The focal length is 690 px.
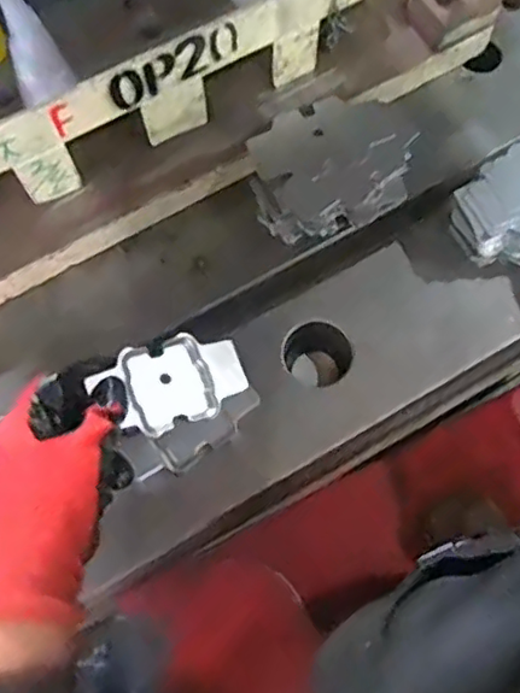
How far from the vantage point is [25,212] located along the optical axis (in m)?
0.528

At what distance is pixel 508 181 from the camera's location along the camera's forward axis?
50.3cm

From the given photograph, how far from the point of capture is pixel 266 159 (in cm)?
50.8

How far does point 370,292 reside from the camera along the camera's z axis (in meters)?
0.534

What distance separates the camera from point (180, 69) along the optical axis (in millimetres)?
479

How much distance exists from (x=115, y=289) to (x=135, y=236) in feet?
0.149

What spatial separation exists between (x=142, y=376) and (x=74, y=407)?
0.165ft

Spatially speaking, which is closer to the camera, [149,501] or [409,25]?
[149,501]

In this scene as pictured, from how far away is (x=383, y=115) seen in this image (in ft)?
1.732

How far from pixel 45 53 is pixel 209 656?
41.5 centimetres

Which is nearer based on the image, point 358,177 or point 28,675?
point 28,675

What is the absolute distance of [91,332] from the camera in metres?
0.537

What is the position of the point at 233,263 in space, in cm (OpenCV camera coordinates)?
(-2.1, -6.7, 54.5)

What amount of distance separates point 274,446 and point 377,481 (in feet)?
0.298

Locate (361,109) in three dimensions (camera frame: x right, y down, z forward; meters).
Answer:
(0.078, -0.183, 0.524)

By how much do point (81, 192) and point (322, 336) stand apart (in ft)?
0.734

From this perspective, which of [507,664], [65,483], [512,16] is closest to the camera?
[507,664]

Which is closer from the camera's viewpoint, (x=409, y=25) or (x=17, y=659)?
(x=17, y=659)

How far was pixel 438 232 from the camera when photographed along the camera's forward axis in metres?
0.533

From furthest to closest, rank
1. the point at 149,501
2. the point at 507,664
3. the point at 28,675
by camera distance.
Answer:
the point at 149,501, the point at 28,675, the point at 507,664

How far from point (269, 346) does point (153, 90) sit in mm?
203

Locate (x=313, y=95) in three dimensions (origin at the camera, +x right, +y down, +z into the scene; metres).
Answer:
(0.042, -0.201, 0.543)

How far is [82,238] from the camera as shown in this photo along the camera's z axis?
0.526m
